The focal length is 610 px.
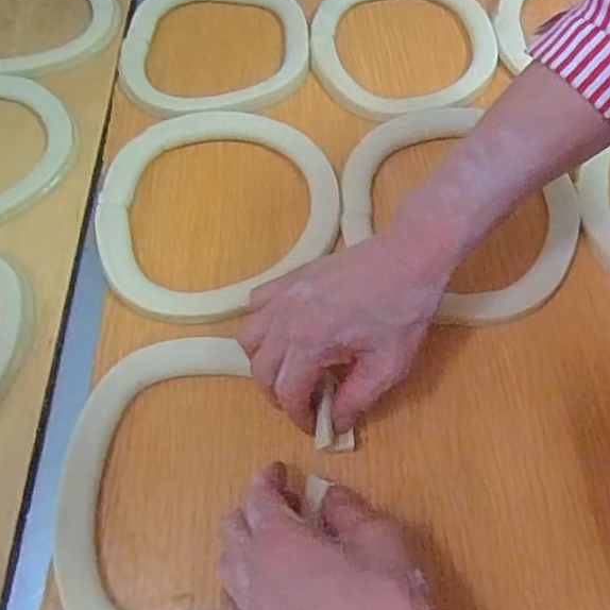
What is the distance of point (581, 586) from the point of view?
354 mm

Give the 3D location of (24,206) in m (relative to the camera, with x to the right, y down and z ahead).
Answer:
(-0.211, -0.076, 0.468)

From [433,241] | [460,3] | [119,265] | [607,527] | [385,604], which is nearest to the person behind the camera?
[385,604]

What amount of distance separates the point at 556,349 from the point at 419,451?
4.61 inches

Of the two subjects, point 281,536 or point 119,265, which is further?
point 119,265

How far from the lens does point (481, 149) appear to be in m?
0.33

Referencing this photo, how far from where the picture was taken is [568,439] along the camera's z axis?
0.39 metres

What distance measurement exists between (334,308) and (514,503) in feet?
0.55

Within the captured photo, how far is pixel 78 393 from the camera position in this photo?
1.382 ft

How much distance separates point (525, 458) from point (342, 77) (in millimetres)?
343

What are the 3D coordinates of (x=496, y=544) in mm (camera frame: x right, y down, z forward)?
(111, 136, 365)

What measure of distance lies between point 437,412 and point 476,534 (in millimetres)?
71

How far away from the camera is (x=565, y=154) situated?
0.32m

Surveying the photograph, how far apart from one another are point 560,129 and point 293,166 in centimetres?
22.7

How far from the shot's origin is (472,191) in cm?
32.3

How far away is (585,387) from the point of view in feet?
1.31

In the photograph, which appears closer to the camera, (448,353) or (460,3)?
(448,353)

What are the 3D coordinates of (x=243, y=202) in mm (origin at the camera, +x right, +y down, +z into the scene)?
(-47, -81, 469)

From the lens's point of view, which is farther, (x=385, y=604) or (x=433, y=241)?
(x=433, y=241)

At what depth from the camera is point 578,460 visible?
38.2 cm

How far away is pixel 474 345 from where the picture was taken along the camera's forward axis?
0.41 m

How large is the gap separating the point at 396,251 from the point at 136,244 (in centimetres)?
20.9

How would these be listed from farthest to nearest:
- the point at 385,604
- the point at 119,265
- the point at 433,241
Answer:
the point at 119,265 → the point at 433,241 → the point at 385,604
